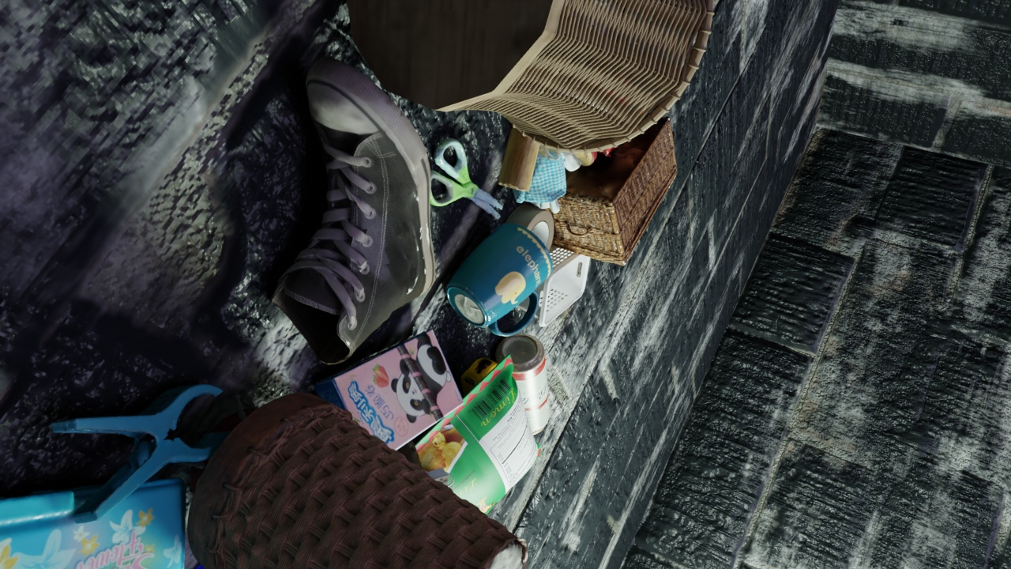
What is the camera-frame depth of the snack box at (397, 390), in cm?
70.8
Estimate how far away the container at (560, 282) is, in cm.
100.2
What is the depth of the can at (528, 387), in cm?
101.9
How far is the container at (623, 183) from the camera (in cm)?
98.2
